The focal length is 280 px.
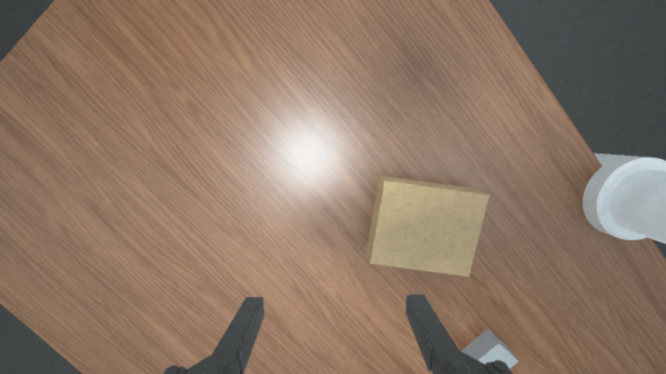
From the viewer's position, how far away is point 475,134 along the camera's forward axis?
0.979 feet

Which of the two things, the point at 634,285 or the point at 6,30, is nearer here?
the point at 634,285

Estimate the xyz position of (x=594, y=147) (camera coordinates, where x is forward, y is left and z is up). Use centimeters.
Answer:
(93.4, -88.6, 13.6)

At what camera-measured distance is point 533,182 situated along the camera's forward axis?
0.307 meters

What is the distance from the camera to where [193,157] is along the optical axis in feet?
1.007

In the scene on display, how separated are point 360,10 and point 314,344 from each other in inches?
15.25

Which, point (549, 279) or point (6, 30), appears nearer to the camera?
point (549, 279)

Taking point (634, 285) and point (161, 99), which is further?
point (634, 285)

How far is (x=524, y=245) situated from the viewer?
0.321 meters

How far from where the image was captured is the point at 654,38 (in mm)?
868

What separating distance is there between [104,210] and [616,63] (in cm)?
136.9

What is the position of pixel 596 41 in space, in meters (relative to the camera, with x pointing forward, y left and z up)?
(0.872, -0.834, 0.462)

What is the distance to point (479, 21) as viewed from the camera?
277 millimetres

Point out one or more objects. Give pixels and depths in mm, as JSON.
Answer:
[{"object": "block", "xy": [490, 349], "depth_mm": 320}, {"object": "box", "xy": [425, 225], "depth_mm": 281}]

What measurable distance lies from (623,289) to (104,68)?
0.640m

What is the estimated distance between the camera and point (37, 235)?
0.327m

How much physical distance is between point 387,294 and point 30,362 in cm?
162.6

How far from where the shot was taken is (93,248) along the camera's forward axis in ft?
1.079
